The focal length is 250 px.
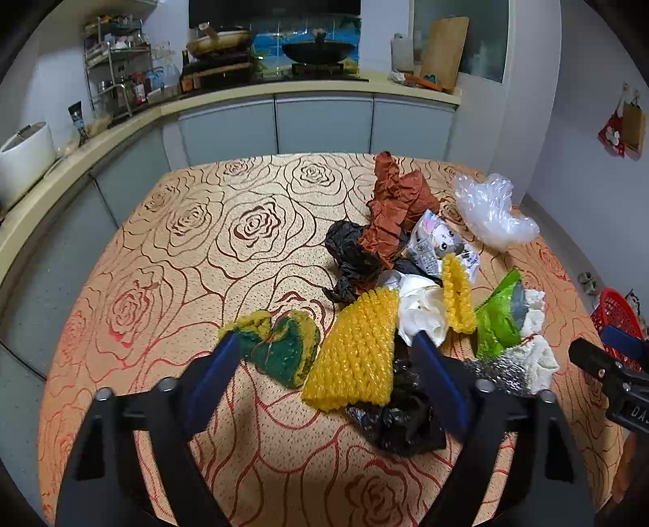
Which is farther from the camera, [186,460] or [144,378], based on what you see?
[144,378]

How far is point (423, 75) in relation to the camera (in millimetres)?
855

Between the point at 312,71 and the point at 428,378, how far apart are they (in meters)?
1.211

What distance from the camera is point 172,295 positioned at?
0.207 metres

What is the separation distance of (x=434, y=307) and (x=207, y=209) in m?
0.292

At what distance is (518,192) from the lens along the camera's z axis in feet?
2.704

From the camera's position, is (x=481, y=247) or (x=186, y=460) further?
(x=481, y=247)

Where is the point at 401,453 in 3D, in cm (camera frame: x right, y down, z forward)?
(4.1, 9.8, 10.2)

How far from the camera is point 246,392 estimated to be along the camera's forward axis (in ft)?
0.503

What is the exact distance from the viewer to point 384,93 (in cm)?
74.4

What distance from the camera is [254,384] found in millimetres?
158

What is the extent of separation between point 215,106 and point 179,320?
83.0cm

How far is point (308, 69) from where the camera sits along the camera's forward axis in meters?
0.850

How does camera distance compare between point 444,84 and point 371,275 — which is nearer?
point 371,275

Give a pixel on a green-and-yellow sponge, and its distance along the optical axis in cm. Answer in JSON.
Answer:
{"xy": [284, 349], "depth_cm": 15.2}

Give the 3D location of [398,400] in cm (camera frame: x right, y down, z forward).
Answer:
(3.9, 6.9, 11.5)

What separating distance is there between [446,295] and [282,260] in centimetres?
15.6

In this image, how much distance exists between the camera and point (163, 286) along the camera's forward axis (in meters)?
0.214

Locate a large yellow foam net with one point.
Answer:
[357,353]
